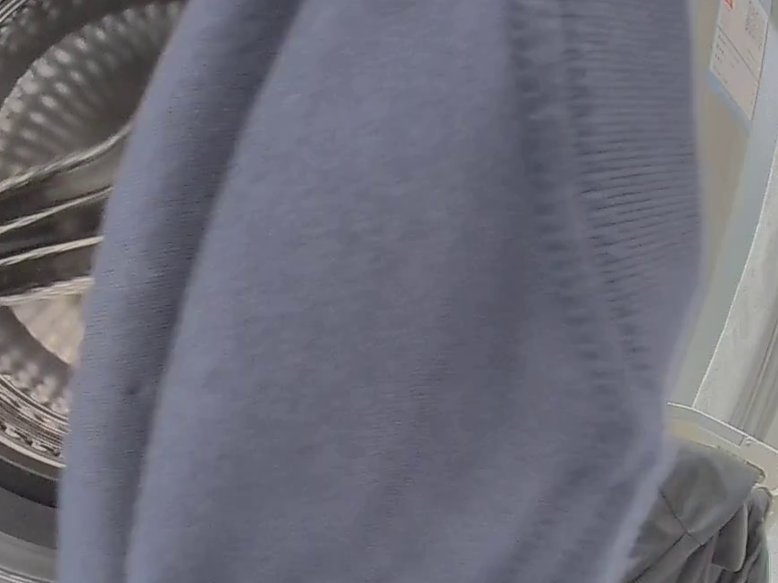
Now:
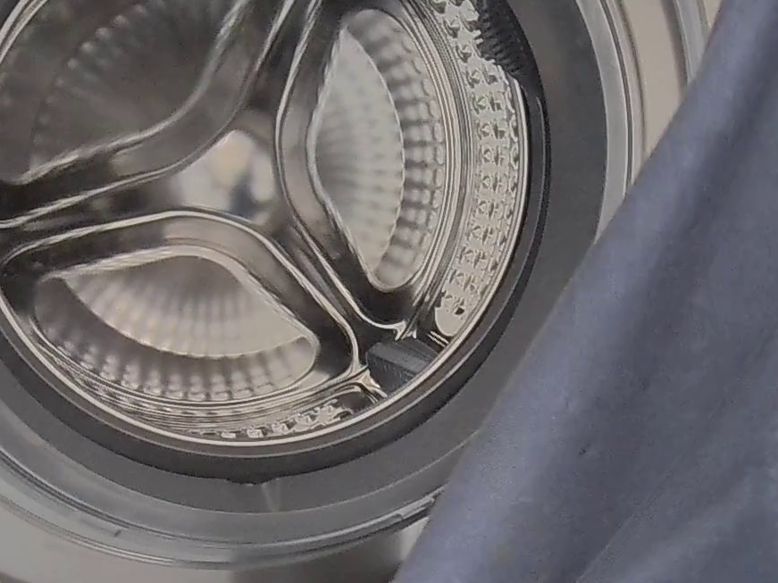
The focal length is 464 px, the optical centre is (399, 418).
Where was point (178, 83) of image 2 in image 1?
[130, 103]
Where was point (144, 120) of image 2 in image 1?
[95, 142]
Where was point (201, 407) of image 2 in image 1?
hidden
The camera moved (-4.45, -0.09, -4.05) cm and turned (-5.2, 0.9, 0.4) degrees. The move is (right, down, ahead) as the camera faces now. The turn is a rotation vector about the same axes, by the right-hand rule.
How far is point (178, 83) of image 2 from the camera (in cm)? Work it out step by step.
Match in image 1: (130, 103)
Lens distortion: too large to triangulate
Depth by eye ≈ 31.6 cm
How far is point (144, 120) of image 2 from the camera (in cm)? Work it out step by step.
Match in image 1: (95, 142)
Lens distortion: too large to triangulate
Depth by eye ≈ 31.9 cm
